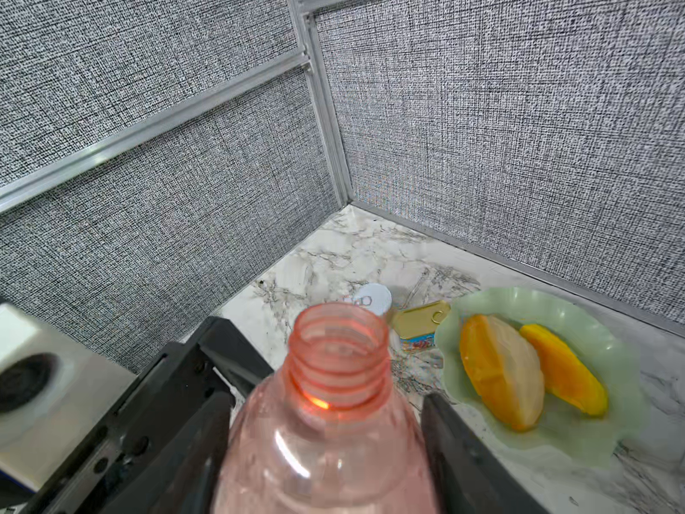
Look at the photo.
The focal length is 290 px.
distance from pixel (266, 43) to the rectangular tin at (417, 327)? Answer in a sentence.
Between pixel (266, 43) and the rectangular tin at (417, 327), the distance is 63.7 centimeters.
Which of pixel (472, 206) and the rectangular tin at (417, 327) is at the front, depth-wise? Answer in a sentence.
Of pixel (472, 206) and the rectangular tin at (417, 327), the camera is closer to the rectangular tin at (417, 327).
Distance of pixel (591, 278) from the lens? Answer in a sentence.
From the lens, pixel (591, 278) is about 52.2 centimeters away.
Ranking pixel (593, 90) and pixel (164, 455) by distance from the camera, which comes out farther? Answer in a sentence.
When pixel (593, 90) and pixel (164, 455) are compared by camera distance, the farther is pixel (593, 90).
what is distance of pixel (504, 94) to the camera
Answer in a sentence.
In this image, the depth of pixel (504, 94) is roughly 46.0 centimeters.
